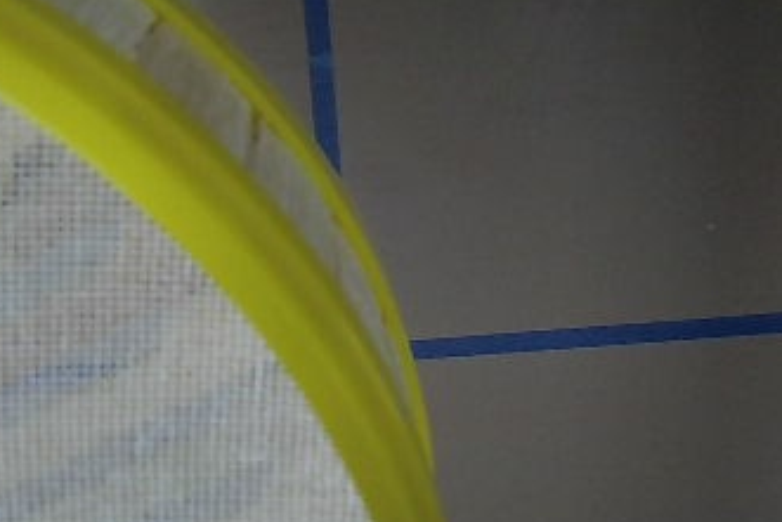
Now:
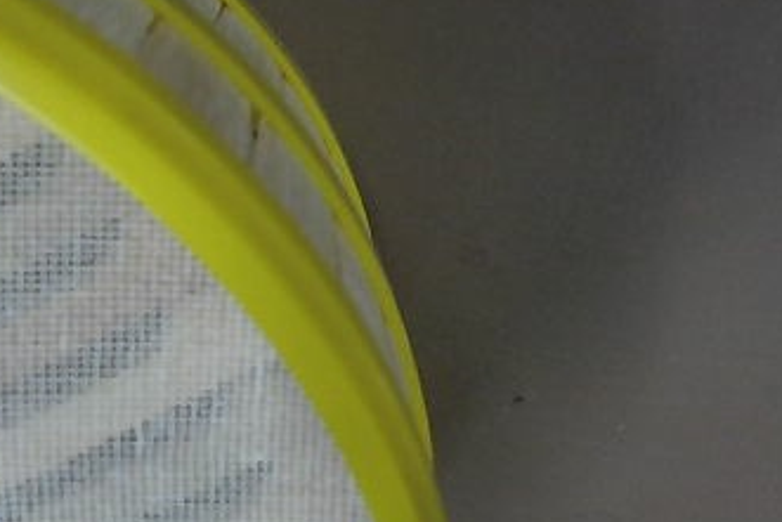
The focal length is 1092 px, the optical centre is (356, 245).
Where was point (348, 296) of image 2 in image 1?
moved
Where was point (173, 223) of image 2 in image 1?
moved
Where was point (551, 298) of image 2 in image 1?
hidden
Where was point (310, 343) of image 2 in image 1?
moved
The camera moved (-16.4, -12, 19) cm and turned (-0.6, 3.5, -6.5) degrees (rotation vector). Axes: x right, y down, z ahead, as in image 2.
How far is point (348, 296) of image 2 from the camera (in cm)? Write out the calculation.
Match in image 1: it moved, so can't triangulate
Depth ≈ 11.8 cm
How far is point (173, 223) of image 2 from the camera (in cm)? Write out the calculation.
Match in image 1: it moved, so can't triangulate
Depth ≈ 10.7 cm
